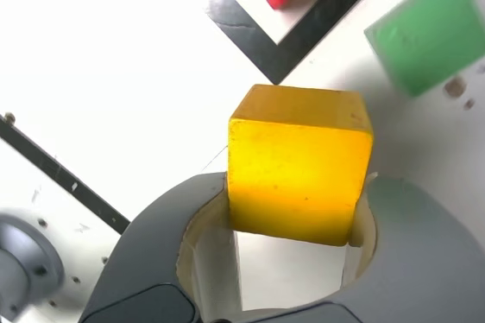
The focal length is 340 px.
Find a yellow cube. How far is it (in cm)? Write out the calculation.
Location: (298, 165)
Opposite edges: (228, 159), (367, 170)
Apparent span = sqrt((367 - 228)^2 + (170 - 159)^2) = 139 px
Real span ≈ 3.9 cm
Distance = focal length * real span / apparent span = 340 * 3.9 / 139 = 9.5 cm
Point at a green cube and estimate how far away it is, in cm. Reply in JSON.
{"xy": [430, 41], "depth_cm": 15.9}
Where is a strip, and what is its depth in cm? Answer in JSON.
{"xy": [56, 174], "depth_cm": 29.1}
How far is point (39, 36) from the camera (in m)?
0.24
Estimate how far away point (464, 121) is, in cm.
21.1
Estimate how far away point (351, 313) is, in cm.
6.1
